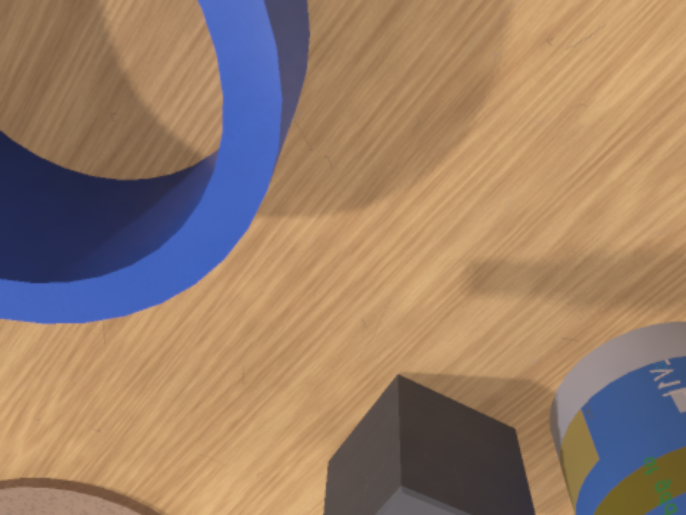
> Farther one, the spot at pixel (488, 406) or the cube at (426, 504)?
spot at pixel (488, 406)
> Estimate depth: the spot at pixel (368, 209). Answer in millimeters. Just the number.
170
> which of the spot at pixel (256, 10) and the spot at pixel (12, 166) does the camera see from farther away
spot at pixel (12, 166)
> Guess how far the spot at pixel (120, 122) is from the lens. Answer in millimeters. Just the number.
162
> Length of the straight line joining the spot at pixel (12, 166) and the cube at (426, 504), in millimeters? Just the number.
127
